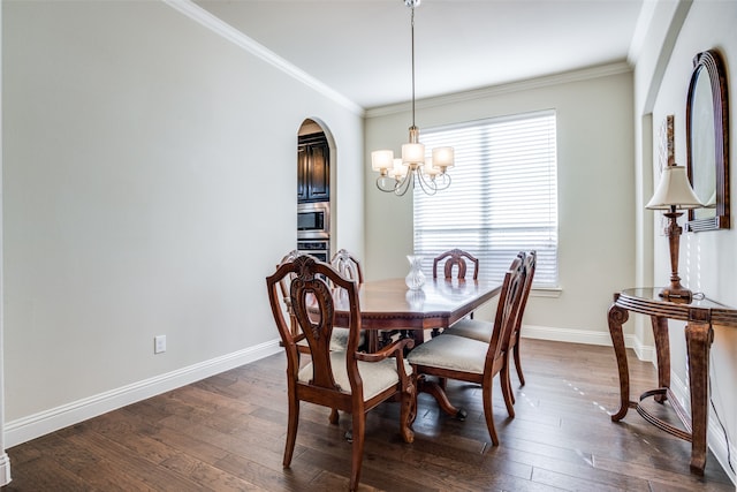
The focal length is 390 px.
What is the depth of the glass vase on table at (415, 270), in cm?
272.1
